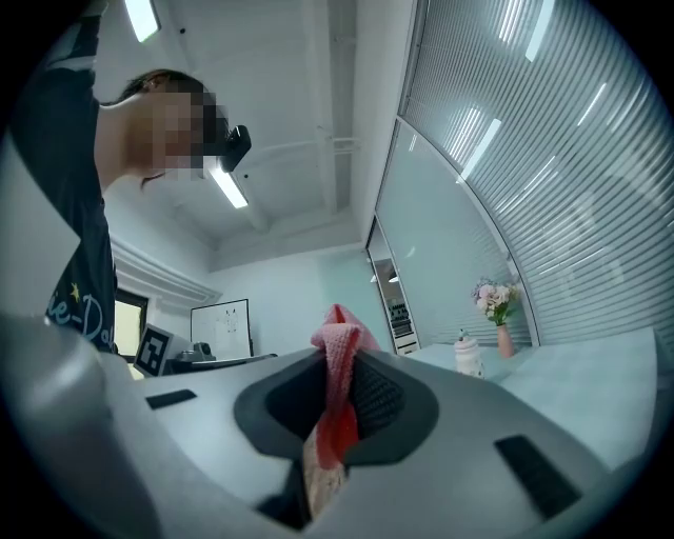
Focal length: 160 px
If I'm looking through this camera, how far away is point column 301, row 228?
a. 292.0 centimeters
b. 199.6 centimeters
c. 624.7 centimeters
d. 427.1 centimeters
a

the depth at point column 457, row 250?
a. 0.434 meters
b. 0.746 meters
b

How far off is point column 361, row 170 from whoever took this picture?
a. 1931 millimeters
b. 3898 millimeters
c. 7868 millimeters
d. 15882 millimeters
a

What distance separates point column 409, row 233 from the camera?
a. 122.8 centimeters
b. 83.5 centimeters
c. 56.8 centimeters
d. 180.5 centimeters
a

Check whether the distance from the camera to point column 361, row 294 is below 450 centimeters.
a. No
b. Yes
b

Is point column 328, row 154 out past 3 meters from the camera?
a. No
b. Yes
a

